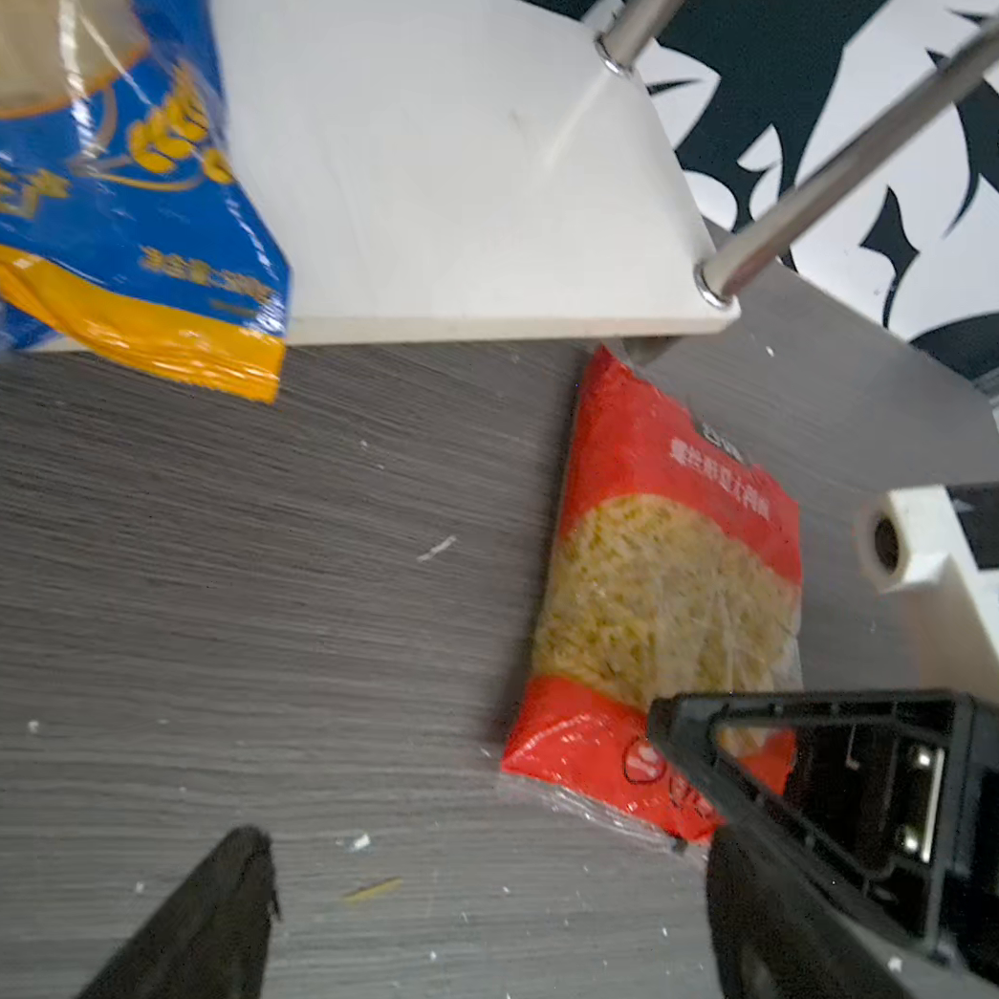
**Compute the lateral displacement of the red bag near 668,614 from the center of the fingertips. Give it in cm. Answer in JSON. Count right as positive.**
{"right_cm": 9.0}

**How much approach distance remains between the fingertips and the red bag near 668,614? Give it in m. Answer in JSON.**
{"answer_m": 0.187}

